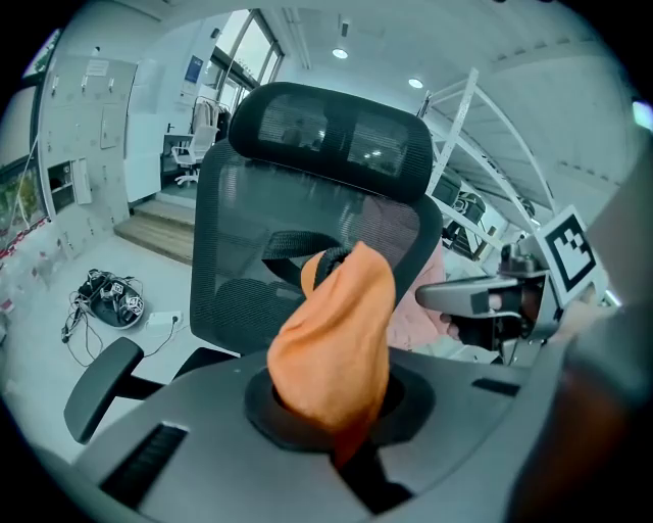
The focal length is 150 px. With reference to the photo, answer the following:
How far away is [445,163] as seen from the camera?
0.71 meters

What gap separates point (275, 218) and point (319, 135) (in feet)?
0.57

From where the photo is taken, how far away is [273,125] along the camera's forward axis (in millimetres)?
210

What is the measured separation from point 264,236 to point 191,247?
4.588 ft

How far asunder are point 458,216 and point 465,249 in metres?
4.27

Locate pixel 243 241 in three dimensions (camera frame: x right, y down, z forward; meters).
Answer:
(-0.173, -0.038, 0.291)

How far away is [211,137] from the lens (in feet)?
5.34

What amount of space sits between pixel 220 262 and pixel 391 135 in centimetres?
40.6

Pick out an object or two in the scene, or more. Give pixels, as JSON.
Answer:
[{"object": "bag", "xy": [337, 337]}]

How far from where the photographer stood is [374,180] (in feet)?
0.83

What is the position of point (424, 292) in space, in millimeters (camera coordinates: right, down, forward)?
(111, 37, 158)

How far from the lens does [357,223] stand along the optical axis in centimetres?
30.9

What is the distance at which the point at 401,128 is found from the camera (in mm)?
198

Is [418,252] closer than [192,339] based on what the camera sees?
Yes

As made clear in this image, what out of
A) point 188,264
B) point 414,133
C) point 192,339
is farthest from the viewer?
point 188,264

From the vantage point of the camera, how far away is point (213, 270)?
0.29m

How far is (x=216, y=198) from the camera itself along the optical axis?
10.49 inches

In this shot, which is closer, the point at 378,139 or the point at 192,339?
the point at 378,139
